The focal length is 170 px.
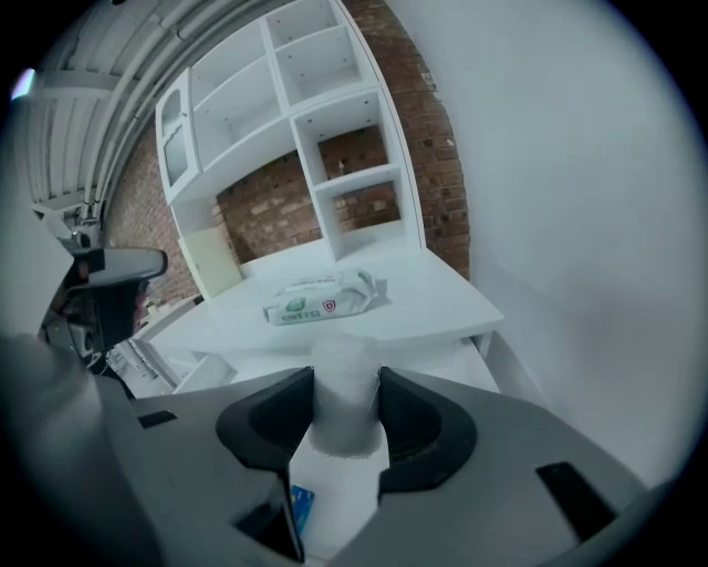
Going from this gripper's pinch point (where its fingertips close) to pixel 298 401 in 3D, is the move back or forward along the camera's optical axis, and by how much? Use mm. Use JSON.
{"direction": "back", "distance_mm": 25}

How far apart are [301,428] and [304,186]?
0.854 m

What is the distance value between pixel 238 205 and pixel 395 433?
109.3cm

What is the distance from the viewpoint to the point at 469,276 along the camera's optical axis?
2.606ft

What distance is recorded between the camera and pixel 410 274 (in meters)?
0.332

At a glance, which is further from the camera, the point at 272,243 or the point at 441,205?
the point at 272,243

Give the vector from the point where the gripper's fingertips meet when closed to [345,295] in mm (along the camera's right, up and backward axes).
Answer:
(-5, 39, -126)

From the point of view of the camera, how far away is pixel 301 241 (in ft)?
2.703

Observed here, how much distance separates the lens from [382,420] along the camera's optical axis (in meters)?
0.094

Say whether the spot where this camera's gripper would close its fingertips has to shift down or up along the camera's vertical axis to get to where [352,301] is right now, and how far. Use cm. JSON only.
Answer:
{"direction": "up", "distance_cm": 3.0}

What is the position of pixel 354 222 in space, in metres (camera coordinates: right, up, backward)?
(0.001, 0.296, -0.752)

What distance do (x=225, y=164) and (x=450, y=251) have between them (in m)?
1.062

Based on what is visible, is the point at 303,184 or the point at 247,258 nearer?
the point at 303,184

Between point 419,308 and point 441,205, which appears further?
point 441,205

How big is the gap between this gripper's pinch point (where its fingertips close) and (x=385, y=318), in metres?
0.126

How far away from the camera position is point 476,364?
0.167m

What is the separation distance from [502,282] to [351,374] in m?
0.717

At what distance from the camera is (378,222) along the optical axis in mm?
737

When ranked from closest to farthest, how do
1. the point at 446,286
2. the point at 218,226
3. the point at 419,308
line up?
the point at 419,308, the point at 446,286, the point at 218,226

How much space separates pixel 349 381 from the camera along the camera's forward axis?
94 millimetres

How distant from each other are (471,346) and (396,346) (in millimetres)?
105

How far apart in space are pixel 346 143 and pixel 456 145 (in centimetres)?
48.2

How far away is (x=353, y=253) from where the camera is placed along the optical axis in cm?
59.8

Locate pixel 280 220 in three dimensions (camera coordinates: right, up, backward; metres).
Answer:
(-0.378, 0.331, -0.787)

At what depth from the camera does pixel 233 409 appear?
0.049 metres

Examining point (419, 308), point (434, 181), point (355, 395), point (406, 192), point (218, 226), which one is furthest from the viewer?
point (218, 226)

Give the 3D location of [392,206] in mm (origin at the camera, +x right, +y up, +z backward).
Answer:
(170, 353, -699)
